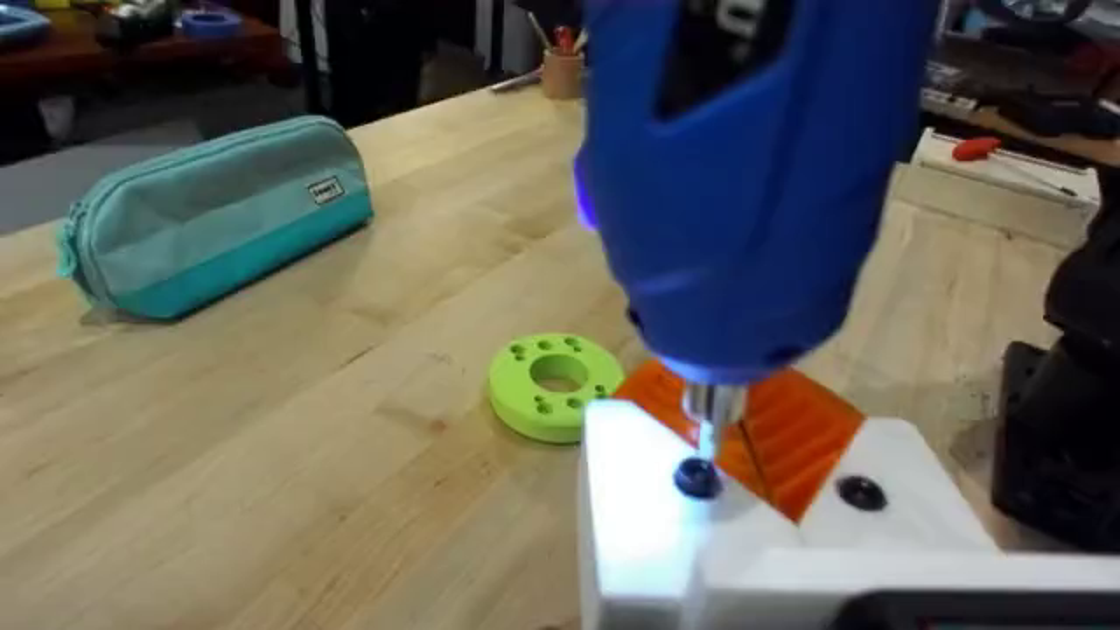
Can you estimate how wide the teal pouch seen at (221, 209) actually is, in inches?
approx. 3.8 in
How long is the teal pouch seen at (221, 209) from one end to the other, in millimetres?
approx. 215 mm
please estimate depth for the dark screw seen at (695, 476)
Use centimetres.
approx. 9.4 cm
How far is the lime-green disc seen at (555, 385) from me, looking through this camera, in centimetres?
approx. 41.3 cm
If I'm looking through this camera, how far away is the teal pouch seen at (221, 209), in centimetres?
approx. 43.4 cm
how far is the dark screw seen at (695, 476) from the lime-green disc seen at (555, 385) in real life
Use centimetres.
approx. 32.1 cm
